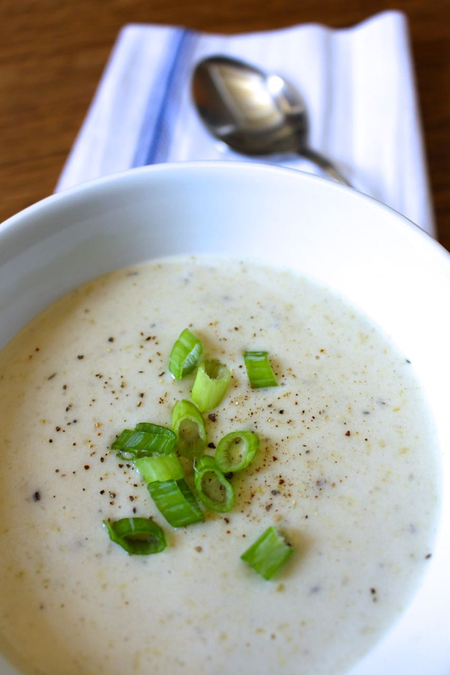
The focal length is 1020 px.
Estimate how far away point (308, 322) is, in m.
0.355
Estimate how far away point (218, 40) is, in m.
0.463
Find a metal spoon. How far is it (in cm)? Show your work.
Position in the image: (254, 111)
Edges: (194, 69), (348, 183)
Apparent size = √((348 - 194)² + (183 - 69)²) = 192 px
Actual size ≈ 8.1 cm
Distance = focal length · actual size / apparent size = 1020 · 8.1 / 192 = 43.0 cm
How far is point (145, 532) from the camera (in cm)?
31.5
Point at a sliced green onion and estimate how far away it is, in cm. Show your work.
Position in the image: (144, 441)
Edges: (111, 446), (175, 436)
Apparent size = √((175 - 111)² + (446 - 436)²) = 65 px
Actual size ≈ 2.1 cm
Distance = focal length · actual size / apparent size = 1020 · 2.1 / 65 = 33.0 cm
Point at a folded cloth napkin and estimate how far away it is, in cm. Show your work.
Position in the image: (303, 55)
Edges: (94, 98), (416, 108)
Apparent size = √((416 - 94)² + (108 - 98)²) = 322 px
Actual size ≈ 13.8 cm
Distance = focal length · actual size / apparent size = 1020 · 13.8 / 322 = 43.7 cm
